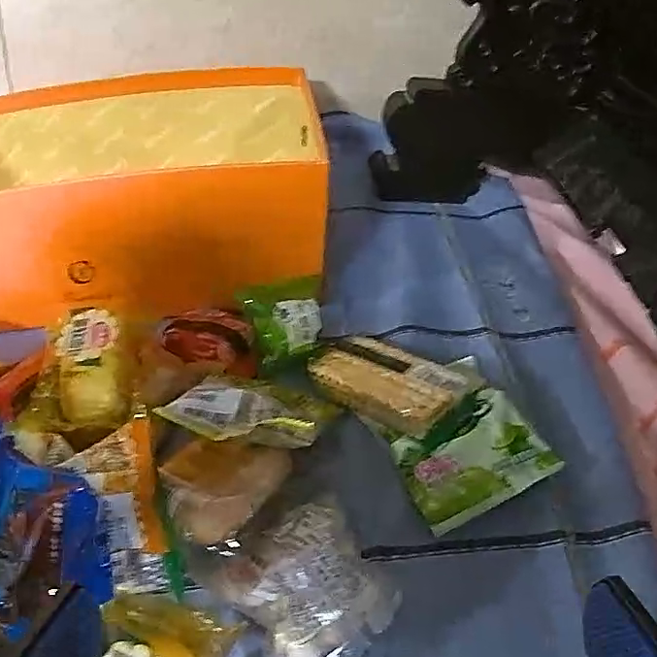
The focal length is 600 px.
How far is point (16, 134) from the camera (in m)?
0.45
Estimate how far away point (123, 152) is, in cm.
49.0
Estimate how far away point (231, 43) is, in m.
0.48
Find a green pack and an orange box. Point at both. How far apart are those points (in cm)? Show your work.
Green pack: pixel (479, 457), depth ≈ 31.5 cm
Orange box: pixel (146, 194), depth ≈ 32.1 cm
Difference in the image plane ≈ 24.2 cm
Depth difference = 32.1 - 31.5 = 0.6 cm
Total distance = √(difference in the image plane² + depth difference²) = √(24.2² + 0.6²) = 24.2 cm
